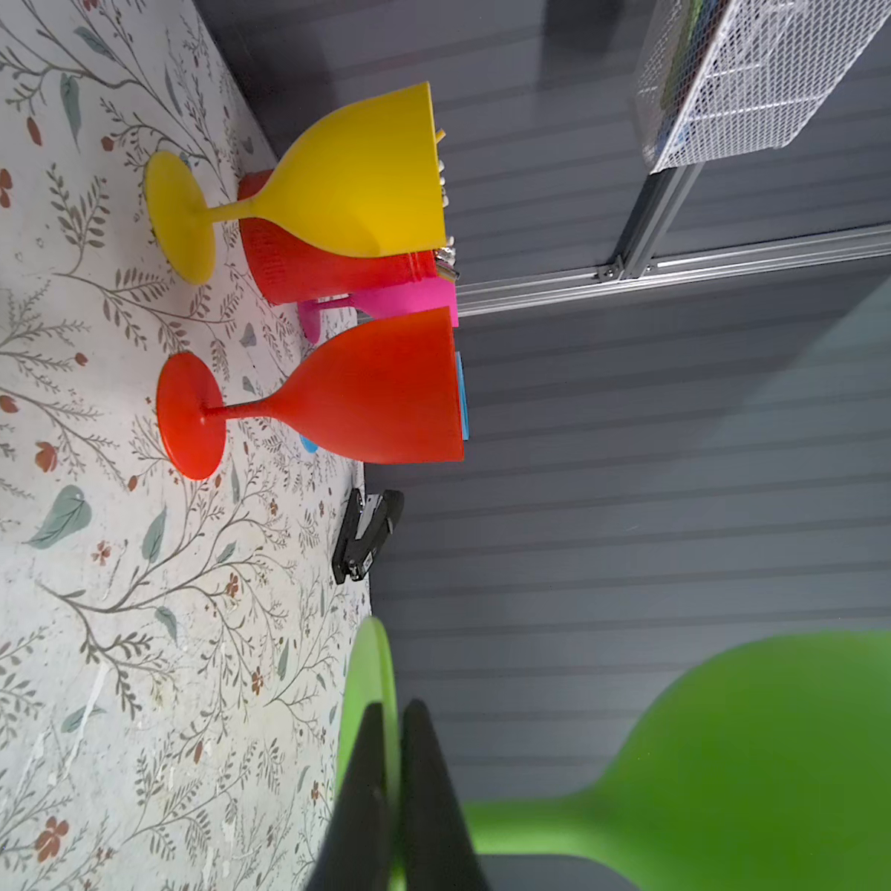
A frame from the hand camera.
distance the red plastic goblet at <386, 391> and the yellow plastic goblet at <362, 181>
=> Looks like 10.9 centimeters.
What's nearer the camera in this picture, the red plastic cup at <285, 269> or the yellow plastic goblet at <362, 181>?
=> That's the yellow plastic goblet.
